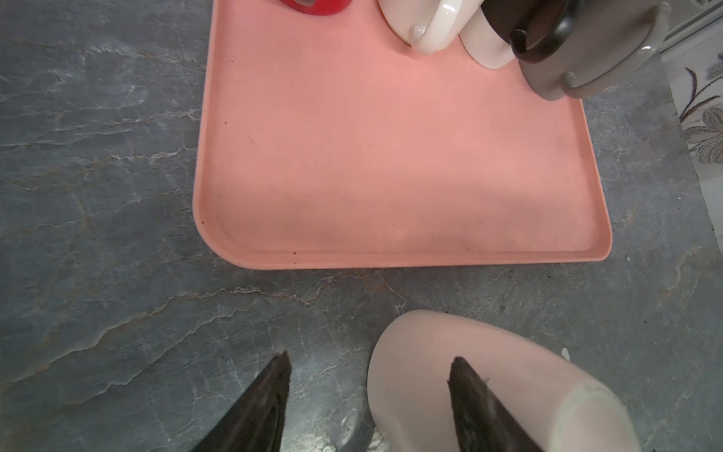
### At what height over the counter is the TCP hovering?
The tips are 0.07 m up.

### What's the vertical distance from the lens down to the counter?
It's 0.16 m up.

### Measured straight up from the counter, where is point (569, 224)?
It's 0.00 m up.

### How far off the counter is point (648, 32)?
It's 0.10 m up.

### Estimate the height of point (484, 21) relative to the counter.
Its height is 0.03 m.

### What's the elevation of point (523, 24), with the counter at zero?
Its height is 0.05 m.

